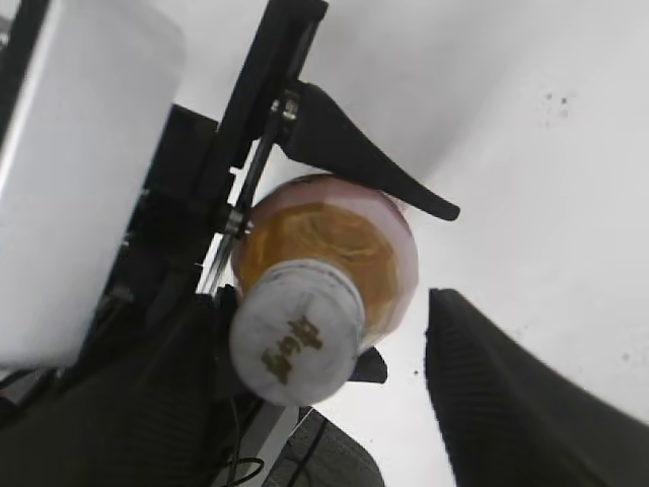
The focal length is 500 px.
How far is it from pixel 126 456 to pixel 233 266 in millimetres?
104

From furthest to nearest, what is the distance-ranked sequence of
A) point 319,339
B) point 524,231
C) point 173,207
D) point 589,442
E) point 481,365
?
1. point 524,231
2. point 173,207
3. point 319,339
4. point 481,365
5. point 589,442

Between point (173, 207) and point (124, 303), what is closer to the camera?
point (173, 207)

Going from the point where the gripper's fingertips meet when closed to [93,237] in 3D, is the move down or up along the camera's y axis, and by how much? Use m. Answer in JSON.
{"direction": "up", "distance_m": 0.023}

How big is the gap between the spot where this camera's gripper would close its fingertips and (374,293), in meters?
0.036

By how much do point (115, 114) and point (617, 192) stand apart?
12.41 inches

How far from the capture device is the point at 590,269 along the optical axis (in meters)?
0.323

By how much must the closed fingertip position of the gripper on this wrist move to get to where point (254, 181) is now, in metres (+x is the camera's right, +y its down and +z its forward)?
(-0.022, -0.040, 0.039)

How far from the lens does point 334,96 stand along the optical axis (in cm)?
31.4

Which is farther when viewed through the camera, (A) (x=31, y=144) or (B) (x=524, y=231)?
(B) (x=524, y=231)

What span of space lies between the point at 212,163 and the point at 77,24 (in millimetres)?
72

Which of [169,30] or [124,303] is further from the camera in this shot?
[124,303]

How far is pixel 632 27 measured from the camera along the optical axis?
0.296m

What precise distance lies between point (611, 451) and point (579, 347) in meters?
0.307

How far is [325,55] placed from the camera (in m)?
0.309

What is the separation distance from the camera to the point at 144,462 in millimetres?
76

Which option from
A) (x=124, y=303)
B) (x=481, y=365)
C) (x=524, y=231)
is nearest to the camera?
(x=481, y=365)

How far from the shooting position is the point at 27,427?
6.8 centimetres

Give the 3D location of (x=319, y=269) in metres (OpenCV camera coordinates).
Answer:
(-0.002, 0.011, 0.125)

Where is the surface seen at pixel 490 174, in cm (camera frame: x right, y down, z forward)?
(10.3, -3.2, 31.6)

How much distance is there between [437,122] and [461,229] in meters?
0.071

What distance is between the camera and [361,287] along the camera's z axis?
0.489 ft

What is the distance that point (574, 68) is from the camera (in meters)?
0.302

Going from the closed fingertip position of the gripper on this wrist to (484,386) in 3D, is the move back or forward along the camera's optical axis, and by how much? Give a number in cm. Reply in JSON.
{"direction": "back", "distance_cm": 3.7}

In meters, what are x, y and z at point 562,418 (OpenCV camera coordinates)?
(0.032, 0.027, 0.069)

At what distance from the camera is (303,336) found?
11.6 centimetres

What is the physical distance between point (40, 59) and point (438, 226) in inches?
10.72
